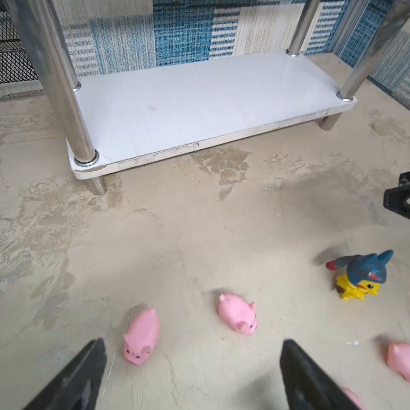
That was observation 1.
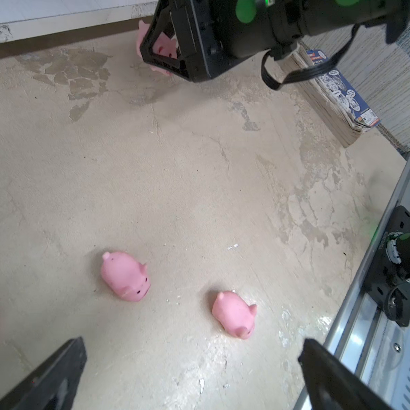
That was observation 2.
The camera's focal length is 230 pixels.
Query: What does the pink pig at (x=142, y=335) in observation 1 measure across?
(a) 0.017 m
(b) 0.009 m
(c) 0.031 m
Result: (c)
